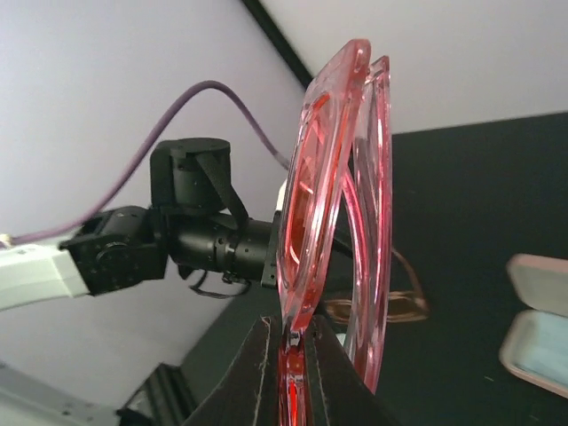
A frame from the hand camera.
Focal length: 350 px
Operator: Depth of the spot at pixel 458,312 from the viewer (cm)? Roughly is fine. Say it as you would aloud.
Robot: forty-two centimetres
Operator: From where this photo was taken, how far away is the spot at pixel 384,19 (cm)? Roughly is fine. Say it as you would aloud.
Robot: sixty-three centimetres
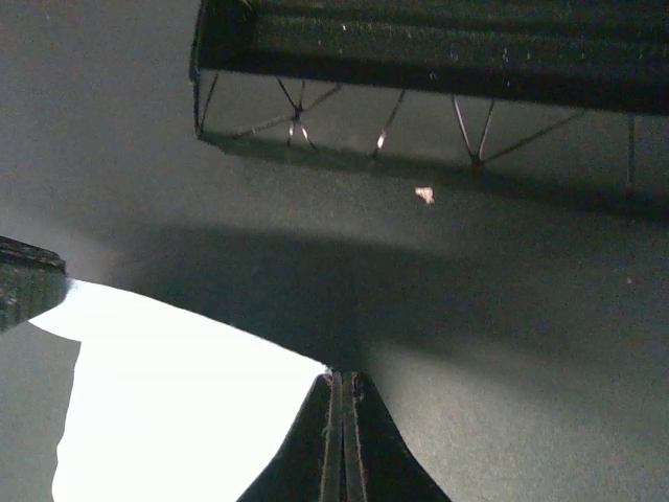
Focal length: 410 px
Operator: Depth of the spot at pixel 639,206 from the viewer (cm)? Roughly is fine. Say it as you would aloud.
Robot: ten centimetres
Operator: From where this photo was taken, how far away is the spot at pixel 646,144 (cm)? Roughly is fine. Say it as you would aloud.
Robot: nine centimetres
